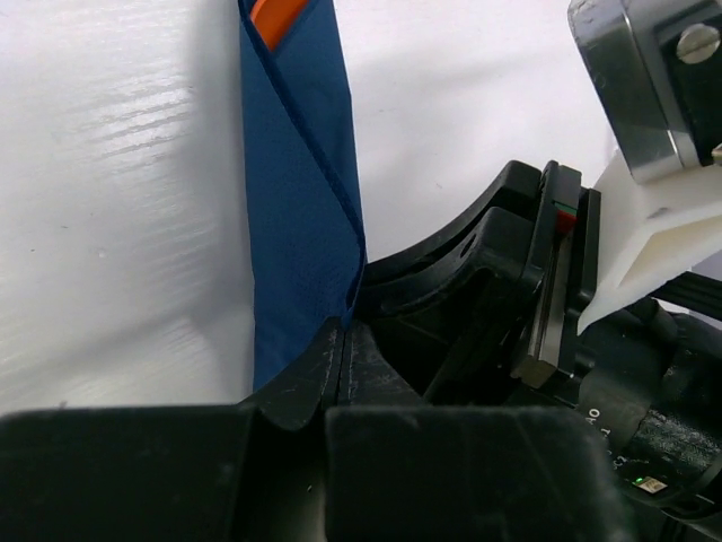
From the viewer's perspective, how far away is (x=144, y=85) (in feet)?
0.49

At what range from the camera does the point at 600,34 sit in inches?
3.17

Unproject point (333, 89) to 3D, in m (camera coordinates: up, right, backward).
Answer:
(0.080, -0.013, -0.187)

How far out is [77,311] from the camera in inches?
5.87

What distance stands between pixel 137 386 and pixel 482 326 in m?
0.13

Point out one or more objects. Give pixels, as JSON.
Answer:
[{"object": "folded napkin", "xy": [299, 203]}]

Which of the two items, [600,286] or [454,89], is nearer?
[600,286]

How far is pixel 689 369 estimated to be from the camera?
0.392 ft

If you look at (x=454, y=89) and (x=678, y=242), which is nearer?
(x=678, y=242)

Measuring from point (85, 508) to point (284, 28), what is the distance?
18.1 centimetres

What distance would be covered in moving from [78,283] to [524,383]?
143mm

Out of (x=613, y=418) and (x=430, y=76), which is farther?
(x=430, y=76)

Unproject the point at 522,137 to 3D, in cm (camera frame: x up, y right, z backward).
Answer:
(9.4, 10.6, -29.4)

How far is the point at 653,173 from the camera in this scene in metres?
0.09

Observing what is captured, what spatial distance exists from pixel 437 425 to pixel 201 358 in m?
0.17

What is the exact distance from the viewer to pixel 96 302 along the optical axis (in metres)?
0.15

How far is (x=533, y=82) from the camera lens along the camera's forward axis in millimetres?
291

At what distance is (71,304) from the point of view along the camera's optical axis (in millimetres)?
148
